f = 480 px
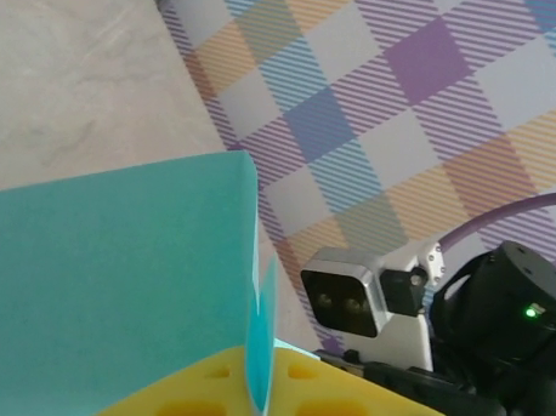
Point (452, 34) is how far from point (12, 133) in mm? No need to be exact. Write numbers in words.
Five hundred forty-five millimetres.
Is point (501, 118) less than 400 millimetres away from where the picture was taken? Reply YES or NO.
NO.
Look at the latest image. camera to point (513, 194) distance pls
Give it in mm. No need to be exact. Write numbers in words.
Six hundred thirty-nine millimetres.
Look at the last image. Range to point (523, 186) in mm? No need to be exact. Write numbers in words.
Six hundred thirty-four millimetres.
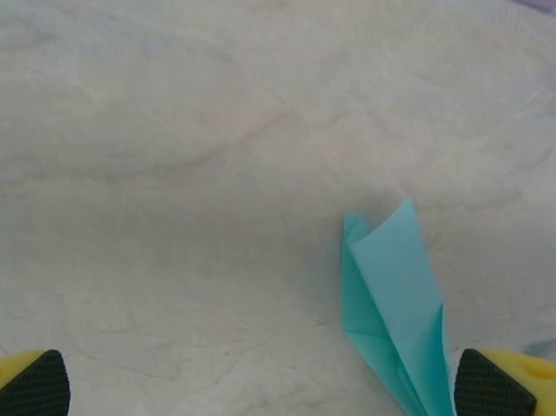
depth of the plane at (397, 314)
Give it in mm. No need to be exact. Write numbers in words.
Three hundred seventy-two millimetres.
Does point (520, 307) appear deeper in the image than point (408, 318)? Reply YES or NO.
YES.
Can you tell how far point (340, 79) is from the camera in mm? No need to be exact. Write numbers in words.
Four hundred sixty-four millimetres.
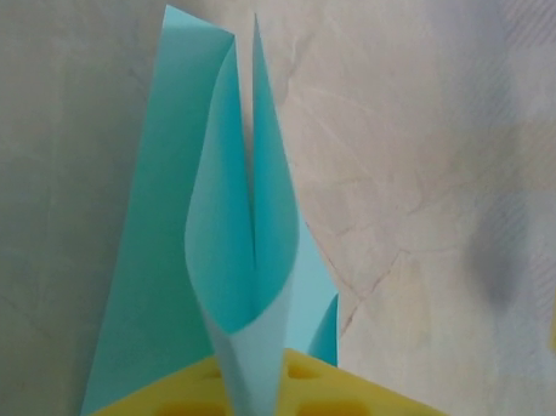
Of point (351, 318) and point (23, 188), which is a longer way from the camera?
Point (351, 318).
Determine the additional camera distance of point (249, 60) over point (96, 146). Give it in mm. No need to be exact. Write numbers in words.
Thirty-six millimetres.
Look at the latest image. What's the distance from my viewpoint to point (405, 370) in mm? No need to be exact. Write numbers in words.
Two hundred one millimetres.
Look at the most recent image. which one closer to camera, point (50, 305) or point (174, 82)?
Point (50, 305).
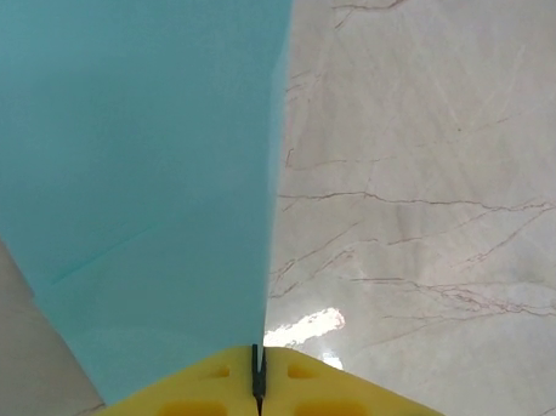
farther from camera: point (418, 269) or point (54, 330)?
Point (418, 269).
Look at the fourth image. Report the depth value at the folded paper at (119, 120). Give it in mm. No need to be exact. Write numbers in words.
One hundred five millimetres.
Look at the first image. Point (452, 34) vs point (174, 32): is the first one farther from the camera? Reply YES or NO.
NO.
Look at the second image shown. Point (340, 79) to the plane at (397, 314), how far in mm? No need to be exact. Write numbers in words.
Two hundred twenty-nine millimetres.
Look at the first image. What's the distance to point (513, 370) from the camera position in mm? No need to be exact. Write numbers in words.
Two hundred ninety-four millimetres.
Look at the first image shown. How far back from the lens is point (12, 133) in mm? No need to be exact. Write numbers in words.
Four hundred seven millimetres.
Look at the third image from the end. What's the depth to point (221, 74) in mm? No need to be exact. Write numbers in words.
Four hundred six millimetres.
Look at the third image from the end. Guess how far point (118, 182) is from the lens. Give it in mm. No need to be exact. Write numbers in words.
Three hundred thirty-one millimetres.
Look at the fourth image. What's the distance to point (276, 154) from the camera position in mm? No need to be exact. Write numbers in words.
One hundred twenty-two millimetres.
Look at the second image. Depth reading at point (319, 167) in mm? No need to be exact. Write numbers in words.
Four hundred twelve millimetres.
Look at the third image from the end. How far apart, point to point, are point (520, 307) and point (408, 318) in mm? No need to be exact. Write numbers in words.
One hundred forty-three millimetres.
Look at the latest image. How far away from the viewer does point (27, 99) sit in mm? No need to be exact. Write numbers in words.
Ninety-eight millimetres.
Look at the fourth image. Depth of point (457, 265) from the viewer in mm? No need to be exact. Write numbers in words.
One hundred forty-nine millimetres.
